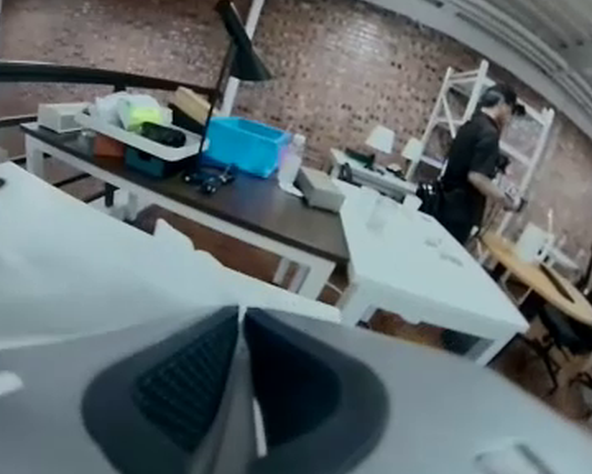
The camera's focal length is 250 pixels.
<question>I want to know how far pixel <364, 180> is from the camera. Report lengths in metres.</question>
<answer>1.89</answer>
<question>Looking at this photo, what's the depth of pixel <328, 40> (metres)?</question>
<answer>2.08</answer>
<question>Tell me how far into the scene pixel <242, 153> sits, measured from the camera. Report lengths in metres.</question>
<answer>0.85</answer>
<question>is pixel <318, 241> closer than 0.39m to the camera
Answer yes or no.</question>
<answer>no</answer>
